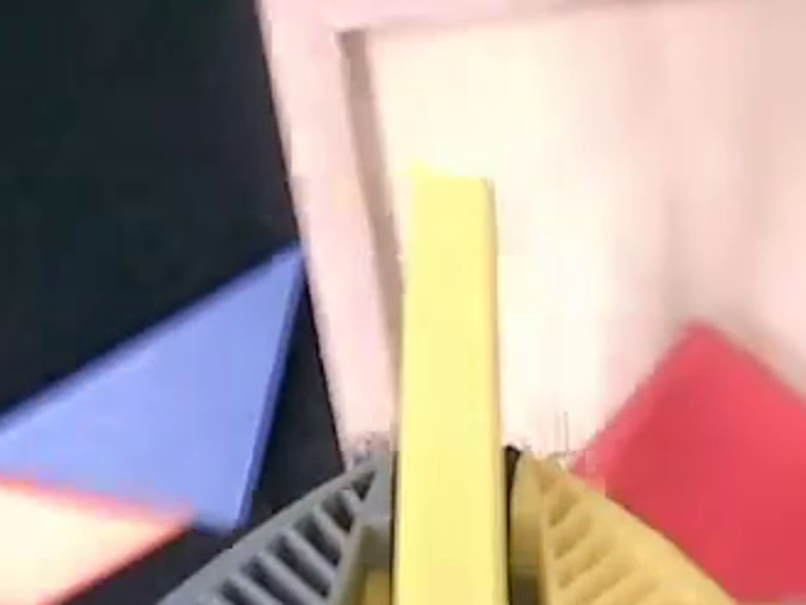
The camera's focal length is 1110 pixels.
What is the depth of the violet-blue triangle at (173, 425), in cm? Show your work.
Physical span ≈ 3.4 cm
Edges: (126, 344), (232, 526)
Apparent span = sqrt((232 - 126)^2 + (526 - 344)^2) = 211 px
Distance = focal length * physical span / apparent span = 1110 * 3.4 / 211 = 17.9 cm
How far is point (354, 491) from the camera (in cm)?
11.8
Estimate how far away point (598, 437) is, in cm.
17.8
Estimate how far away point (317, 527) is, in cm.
11.1
